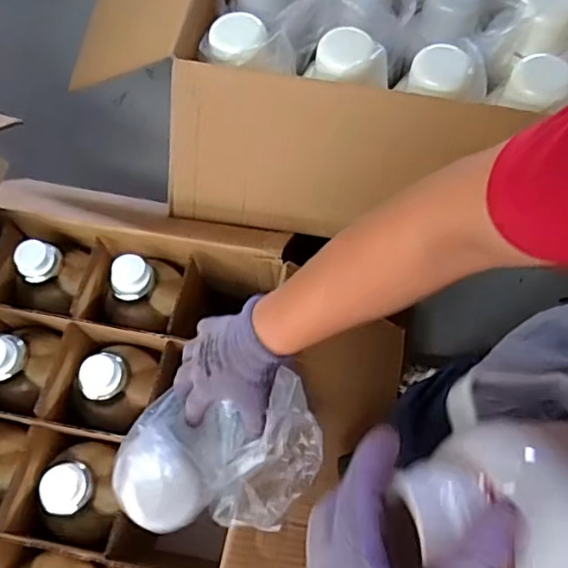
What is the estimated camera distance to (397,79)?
2.815 feet

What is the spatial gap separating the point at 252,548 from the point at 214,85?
519 mm

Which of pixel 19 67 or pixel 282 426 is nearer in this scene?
pixel 282 426

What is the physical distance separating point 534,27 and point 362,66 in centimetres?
24.9

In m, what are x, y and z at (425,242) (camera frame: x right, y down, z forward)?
(0.100, -0.029, 0.412)

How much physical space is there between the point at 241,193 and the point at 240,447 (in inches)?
12.77

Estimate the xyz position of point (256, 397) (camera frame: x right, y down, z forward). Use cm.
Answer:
(-2.5, 10.3, 53.2)

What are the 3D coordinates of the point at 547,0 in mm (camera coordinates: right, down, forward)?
(350, -376, 775)

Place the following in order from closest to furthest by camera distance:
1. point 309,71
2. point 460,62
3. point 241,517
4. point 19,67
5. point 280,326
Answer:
point 280,326 < point 241,517 < point 460,62 < point 309,71 < point 19,67

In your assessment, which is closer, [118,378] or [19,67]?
[118,378]

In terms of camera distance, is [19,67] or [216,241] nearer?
[216,241]

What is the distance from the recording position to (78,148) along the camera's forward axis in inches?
40.09

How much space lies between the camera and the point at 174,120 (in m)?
0.715

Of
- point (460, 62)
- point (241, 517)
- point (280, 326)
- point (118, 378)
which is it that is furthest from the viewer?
point (460, 62)

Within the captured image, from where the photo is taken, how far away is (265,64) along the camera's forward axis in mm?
784

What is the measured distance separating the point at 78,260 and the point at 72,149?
341 mm

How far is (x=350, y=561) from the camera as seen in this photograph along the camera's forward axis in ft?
0.826

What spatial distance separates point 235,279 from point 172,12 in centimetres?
60.9

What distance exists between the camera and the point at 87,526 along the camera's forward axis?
640 mm

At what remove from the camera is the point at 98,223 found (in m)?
0.726

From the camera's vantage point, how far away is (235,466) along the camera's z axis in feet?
1.949

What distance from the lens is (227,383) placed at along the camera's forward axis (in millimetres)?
532

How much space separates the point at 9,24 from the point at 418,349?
1083 millimetres
